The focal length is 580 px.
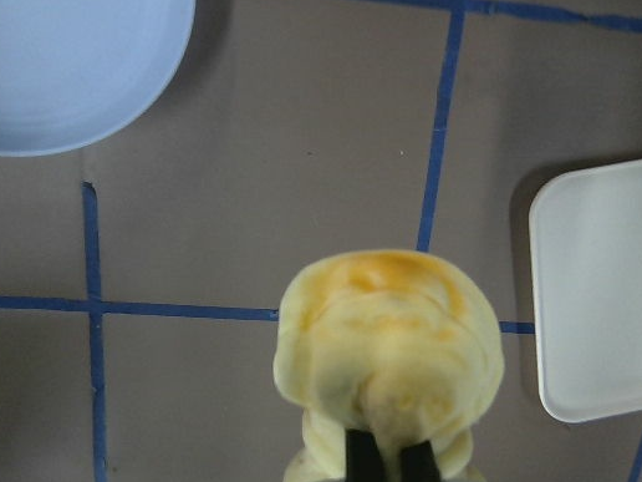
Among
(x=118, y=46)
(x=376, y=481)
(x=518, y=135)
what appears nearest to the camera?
(x=376, y=481)

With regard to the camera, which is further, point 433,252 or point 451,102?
point 433,252

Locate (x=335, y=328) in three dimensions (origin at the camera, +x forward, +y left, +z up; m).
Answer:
(0.156, -0.004, -0.024)

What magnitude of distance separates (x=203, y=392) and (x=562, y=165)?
33.2 centimetres

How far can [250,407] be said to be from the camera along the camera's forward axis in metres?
0.477

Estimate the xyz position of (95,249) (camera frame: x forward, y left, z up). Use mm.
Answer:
(428, 164, -6)

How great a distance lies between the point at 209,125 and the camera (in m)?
0.405

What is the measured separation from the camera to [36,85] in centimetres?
38.7

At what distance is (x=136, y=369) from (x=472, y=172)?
30.0cm

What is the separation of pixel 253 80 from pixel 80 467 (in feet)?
1.135

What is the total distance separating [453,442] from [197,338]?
324 mm

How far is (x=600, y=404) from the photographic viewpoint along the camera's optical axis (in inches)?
19.36

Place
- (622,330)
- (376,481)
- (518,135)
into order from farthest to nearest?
(622,330)
(518,135)
(376,481)

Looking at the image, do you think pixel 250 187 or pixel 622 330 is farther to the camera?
pixel 622 330

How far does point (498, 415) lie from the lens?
493 mm

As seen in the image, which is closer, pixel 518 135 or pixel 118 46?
pixel 118 46

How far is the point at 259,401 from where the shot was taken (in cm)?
47.5

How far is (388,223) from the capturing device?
17.08 inches

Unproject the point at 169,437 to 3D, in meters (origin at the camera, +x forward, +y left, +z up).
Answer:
(0.481, 0.125, -0.162)

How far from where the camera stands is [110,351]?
1.487 ft

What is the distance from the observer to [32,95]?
1.269ft

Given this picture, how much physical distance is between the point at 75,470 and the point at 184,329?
0.161 metres

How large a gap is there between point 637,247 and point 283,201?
11.09 inches
